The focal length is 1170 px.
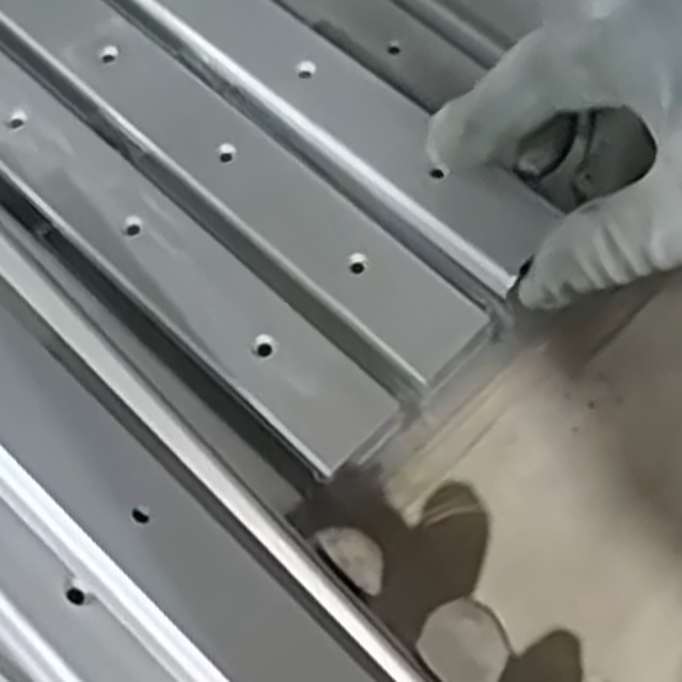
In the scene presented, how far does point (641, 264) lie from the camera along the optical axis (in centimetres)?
32.5

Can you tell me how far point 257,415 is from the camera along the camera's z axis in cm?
33.5

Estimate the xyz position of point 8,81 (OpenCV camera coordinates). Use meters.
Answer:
(-0.111, -0.087, 0.388)

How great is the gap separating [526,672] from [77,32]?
9.90 inches

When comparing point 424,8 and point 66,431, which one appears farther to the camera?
point 424,8

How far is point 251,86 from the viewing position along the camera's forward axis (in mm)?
380

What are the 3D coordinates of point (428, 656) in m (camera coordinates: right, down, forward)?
(0.021, 0.075, 0.285)

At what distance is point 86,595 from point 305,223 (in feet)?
0.476

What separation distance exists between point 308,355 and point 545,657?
109 millimetres

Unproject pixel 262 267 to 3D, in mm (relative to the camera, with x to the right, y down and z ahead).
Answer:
(-24, -22, 357)

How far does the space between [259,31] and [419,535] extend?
0.174 meters

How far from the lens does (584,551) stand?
0.350 m

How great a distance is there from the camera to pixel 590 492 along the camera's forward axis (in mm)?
357

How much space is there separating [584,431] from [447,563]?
6.0cm

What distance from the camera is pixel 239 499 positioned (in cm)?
28.7

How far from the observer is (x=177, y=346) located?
1.136 ft

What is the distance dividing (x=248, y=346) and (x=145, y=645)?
0.110 m

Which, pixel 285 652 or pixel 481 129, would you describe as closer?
pixel 285 652

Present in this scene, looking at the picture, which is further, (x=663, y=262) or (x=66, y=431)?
(x=663, y=262)

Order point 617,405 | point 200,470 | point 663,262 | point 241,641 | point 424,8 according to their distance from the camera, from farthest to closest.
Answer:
1. point 424,8
2. point 617,405
3. point 663,262
4. point 200,470
5. point 241,641

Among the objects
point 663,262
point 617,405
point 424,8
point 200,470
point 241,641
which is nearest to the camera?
point 241,641

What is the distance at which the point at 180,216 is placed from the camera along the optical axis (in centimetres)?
36.5

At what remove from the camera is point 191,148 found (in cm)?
37.4
